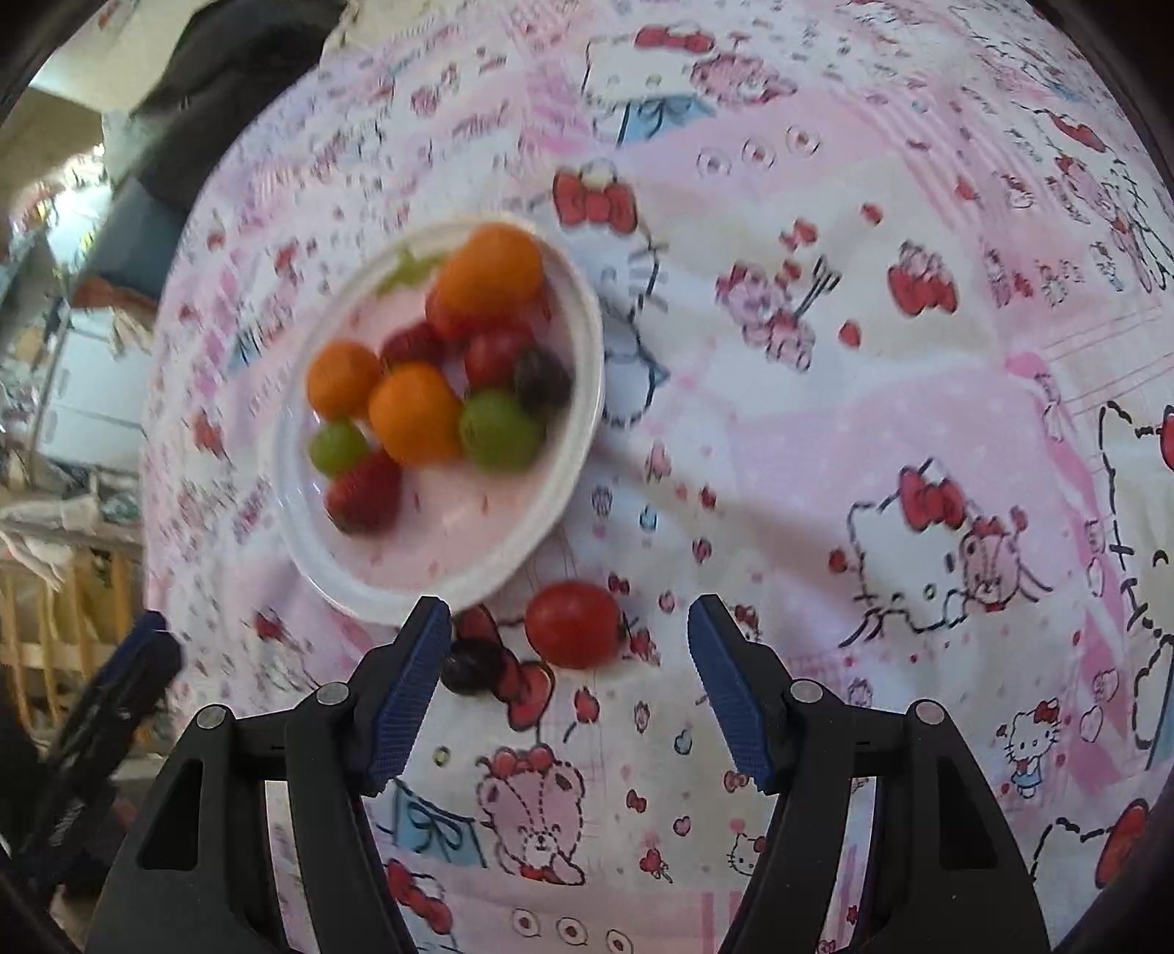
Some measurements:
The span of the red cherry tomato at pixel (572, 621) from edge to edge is 3.3 cm.
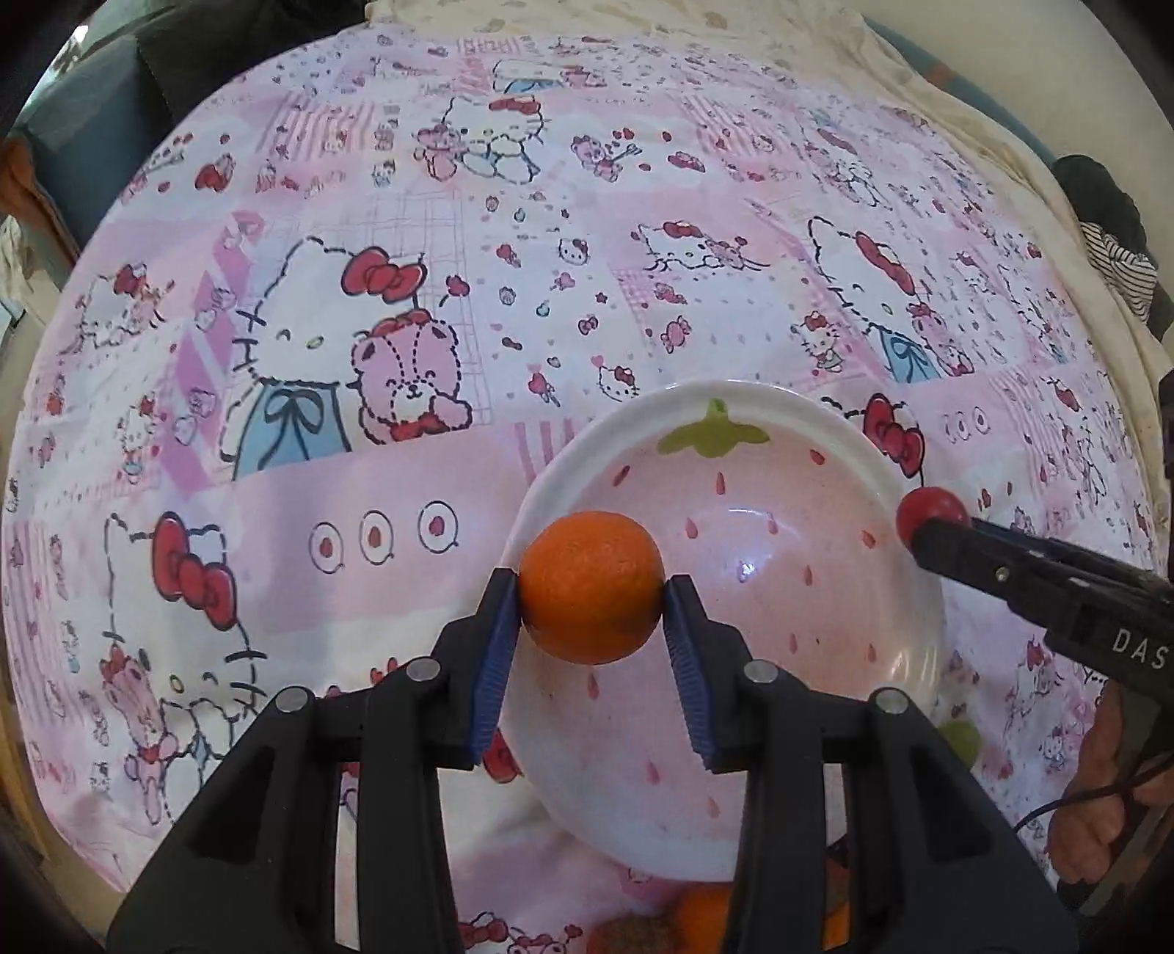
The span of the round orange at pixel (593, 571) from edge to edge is 3.6 cm.
